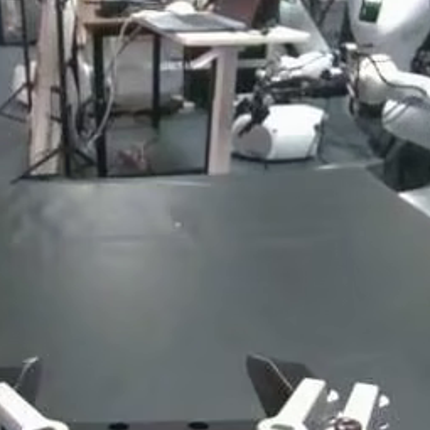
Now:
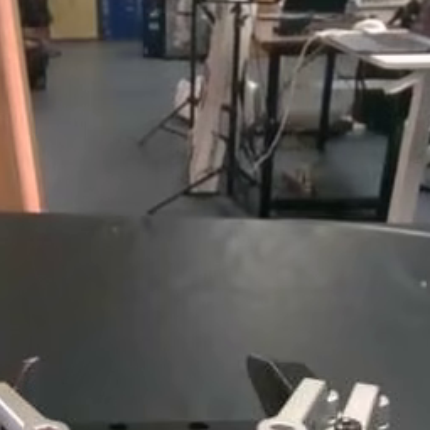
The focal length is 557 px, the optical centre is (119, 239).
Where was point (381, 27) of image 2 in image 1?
[190, 9]
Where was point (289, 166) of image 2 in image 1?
[125, 144]
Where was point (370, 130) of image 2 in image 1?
[198, 108]
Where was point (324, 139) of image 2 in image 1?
[158, 117]
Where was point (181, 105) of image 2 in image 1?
[18, 90]
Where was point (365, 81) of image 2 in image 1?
[190, 62]
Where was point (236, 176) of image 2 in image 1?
[72, 156]
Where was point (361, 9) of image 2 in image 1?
out of view
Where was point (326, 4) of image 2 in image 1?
out of view
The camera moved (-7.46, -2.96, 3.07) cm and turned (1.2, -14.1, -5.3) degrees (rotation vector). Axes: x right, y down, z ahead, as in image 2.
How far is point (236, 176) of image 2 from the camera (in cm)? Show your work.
Same point in image 1: (72, 156)
Lens distortion: small
Without the rotation = (72, 156) rotated by (-1.2, 14.1, 5.3) degrees = (217, 169)
Disparity in x = 217 - 236 = -19 px
Pixels from centre = 217 - 119 = 98 px
Depth = (focal length * move right - pixels from centre * move ahead) / disparity = (557 * (-7.46) - 98 * 3.07) / (-19) = (-4155.22 - 300.86) / (-19) = -4456.08 / (-19) = 234.5 cm
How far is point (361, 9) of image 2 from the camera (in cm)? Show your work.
Same point in image 1: out of view, so can't triangulate
Depth by eye ≈ 280.7 cm
